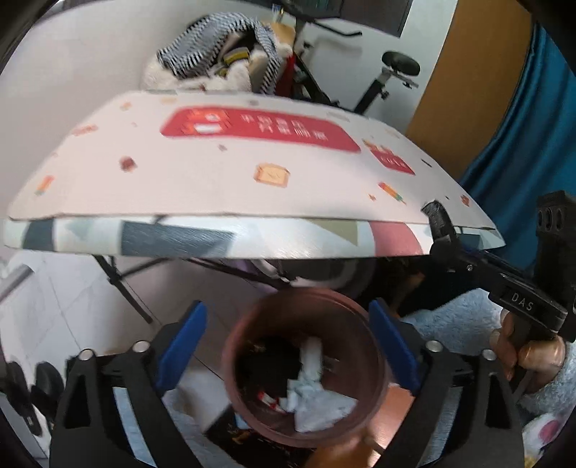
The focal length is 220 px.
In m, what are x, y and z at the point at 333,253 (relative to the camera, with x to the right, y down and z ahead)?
(0.047, 0.014, 0.221)

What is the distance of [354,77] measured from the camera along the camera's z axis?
106.4cm

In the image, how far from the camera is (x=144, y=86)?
2.170 feet

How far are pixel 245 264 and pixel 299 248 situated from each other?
1.173ft

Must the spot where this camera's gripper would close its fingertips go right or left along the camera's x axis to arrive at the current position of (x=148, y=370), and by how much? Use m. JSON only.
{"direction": "left", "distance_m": 0.053}

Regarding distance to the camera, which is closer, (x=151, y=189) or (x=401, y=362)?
(x=401, y=362)

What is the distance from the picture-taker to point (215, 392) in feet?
1.550

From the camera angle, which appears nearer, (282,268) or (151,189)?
(151,189)

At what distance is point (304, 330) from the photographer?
44.5cm

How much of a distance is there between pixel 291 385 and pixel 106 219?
0.413 meters

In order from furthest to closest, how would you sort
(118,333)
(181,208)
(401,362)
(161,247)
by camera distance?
(118,333), (181,208), (161,247), (401,362)

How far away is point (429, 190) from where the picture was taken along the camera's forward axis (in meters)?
0.367

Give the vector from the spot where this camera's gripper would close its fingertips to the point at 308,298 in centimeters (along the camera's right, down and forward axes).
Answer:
(3.7, 6.3, 23.0)

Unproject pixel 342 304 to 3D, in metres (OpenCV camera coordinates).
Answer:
(0.095, 0.109, 0.358)

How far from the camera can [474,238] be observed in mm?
307

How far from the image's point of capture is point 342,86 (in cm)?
113.9

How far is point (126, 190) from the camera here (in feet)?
0.658

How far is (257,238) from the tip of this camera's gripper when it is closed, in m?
0.088

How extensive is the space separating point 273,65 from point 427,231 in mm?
801

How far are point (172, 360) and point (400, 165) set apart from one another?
486 mm

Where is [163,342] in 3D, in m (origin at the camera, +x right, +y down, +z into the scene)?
(-0.052, 0.044, 0.076)

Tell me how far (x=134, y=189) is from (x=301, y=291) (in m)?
0.284

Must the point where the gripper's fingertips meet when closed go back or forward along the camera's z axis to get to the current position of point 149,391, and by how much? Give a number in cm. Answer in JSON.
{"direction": "back", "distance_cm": 8.0}

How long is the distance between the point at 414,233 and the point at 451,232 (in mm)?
110

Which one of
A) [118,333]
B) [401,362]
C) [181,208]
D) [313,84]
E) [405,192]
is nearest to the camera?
[401,362]

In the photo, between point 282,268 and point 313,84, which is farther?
point 313,84

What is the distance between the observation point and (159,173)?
0.230m
